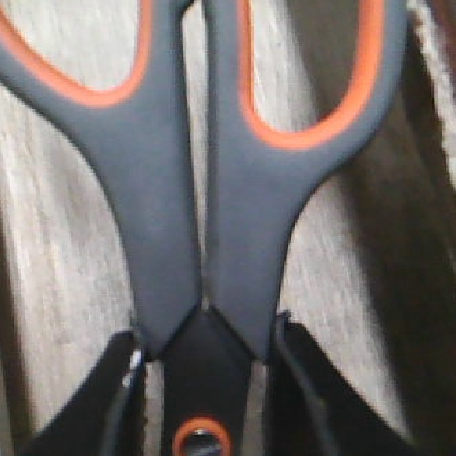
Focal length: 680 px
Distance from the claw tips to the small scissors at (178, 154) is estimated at 43 mm.
